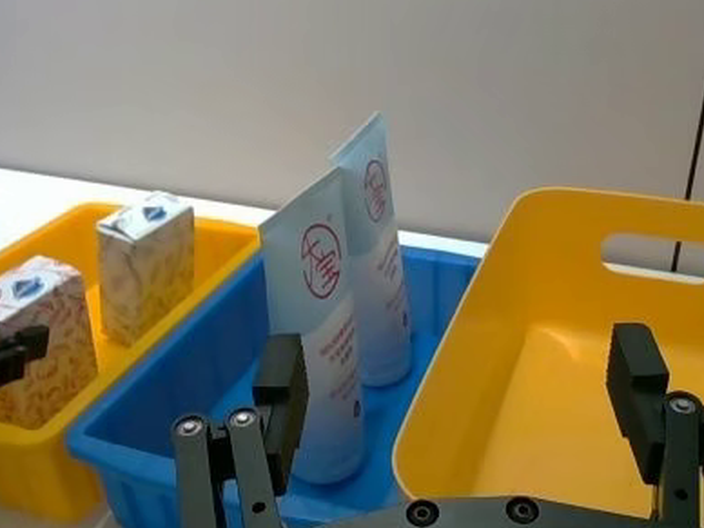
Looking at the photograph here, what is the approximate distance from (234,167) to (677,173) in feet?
1.327

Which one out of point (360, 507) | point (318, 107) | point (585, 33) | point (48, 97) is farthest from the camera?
point (48, 97)

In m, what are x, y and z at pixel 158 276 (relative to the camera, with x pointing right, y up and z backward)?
(-0.129, -0.009, -0.497)

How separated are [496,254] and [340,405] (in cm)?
12.1

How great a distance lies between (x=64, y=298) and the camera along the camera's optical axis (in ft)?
1.359

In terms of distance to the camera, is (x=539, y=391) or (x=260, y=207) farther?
(x=260, y=207)

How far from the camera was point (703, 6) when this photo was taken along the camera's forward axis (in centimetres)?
45.0

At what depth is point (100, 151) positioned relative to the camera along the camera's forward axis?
762mm

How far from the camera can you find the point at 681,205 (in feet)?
1.262

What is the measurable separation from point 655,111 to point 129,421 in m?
0.406

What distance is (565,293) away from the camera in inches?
17.57

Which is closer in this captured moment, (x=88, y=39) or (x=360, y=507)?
(x=360, y=507)

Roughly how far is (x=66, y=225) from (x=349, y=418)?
1.017ft

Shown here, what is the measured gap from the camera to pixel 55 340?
16.43 inches

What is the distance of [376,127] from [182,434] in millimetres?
271

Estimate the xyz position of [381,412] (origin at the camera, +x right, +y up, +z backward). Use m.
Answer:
(0.019, -0.091, -0.434)

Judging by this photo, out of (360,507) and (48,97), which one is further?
(48,97)

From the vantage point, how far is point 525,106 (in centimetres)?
54.3

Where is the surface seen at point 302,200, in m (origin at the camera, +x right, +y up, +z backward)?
(-0.022, 0.029, -0.325)

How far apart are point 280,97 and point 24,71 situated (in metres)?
0.288

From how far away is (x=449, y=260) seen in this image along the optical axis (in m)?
0.469

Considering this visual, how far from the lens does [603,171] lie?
0.543 metres

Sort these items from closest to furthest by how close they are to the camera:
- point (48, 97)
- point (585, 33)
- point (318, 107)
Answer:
point (585, 33)
point (318, 107)
point (48, 97)
